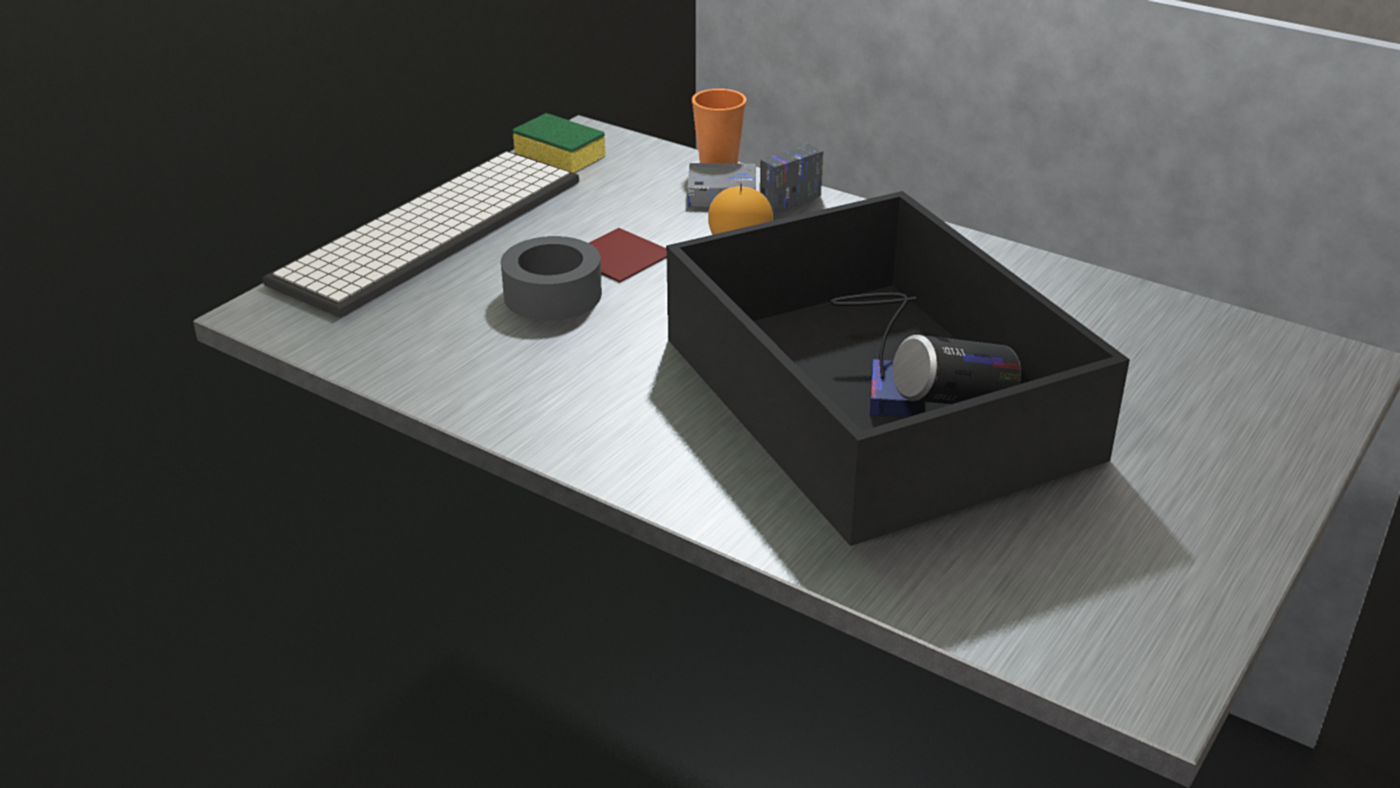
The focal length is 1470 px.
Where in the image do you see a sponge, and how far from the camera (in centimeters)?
(559,142), 200.7 centimeters

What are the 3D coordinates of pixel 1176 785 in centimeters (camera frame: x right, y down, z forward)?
(73.9, 60.7, 228.3)

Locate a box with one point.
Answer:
(717, 180)

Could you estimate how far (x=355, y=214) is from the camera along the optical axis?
12.752ft

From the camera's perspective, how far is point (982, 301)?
158.3cm

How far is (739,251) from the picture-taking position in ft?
5.322

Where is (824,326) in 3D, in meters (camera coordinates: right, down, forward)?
(0.141, -0.077, 1.672)

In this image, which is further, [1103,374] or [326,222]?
[326,222]

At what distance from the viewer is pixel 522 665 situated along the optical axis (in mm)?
2500

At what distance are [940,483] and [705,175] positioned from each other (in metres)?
0.716

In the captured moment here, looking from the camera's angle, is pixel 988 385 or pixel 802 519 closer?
pixel 802 519

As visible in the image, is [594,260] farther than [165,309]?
No

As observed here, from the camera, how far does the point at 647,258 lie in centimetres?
180.4

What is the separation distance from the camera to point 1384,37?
4236 mm

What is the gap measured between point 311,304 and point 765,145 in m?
0.944

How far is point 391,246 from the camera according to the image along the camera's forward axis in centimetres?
180.2

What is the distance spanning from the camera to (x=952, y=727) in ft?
7.818

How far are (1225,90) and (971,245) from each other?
0.579 m

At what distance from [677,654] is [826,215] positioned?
110.0cm
